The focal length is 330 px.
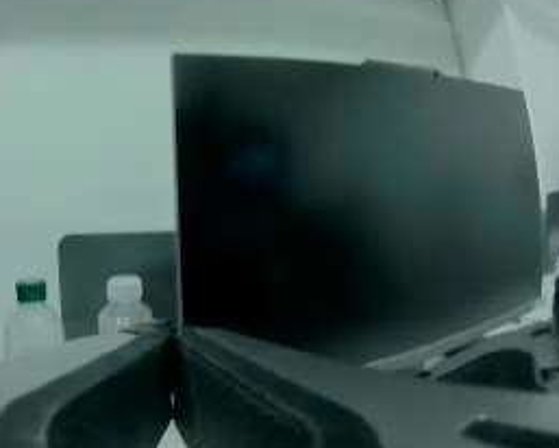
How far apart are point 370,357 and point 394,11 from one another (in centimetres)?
107.5

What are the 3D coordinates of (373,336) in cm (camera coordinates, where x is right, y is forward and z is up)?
(9.5, 33.9, -11.1)

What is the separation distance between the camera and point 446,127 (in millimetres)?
379

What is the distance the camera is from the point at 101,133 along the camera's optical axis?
62.9cm

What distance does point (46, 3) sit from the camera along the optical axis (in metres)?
0.536

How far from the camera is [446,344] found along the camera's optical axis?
0.387 m

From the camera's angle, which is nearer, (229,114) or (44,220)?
(229,114)

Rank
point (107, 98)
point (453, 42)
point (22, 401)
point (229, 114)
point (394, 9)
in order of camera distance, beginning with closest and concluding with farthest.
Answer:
point (22, 401) < point (229, 114) < point (107, 98) < point (394, 9) < point (453, 42)

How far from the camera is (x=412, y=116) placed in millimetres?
356

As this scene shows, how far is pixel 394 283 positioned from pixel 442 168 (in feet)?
0.458

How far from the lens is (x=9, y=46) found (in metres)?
0.511

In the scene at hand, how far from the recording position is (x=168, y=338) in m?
0.105

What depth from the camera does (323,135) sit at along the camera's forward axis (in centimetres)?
30.8

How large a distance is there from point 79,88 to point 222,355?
0.741 meters

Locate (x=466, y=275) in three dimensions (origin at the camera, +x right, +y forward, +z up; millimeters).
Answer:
(223, 396, -63)

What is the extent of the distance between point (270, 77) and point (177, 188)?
0.440 feet

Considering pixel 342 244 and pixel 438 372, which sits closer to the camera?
pixel 342 244

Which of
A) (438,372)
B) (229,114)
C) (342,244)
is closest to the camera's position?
(229,114)

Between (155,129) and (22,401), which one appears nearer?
(22,401)

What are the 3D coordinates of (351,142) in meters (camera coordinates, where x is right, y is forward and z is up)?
(0.071, 0.321, 0.077)

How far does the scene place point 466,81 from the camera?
401 mm

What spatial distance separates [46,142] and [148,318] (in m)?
0.511

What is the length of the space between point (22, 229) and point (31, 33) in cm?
47.5
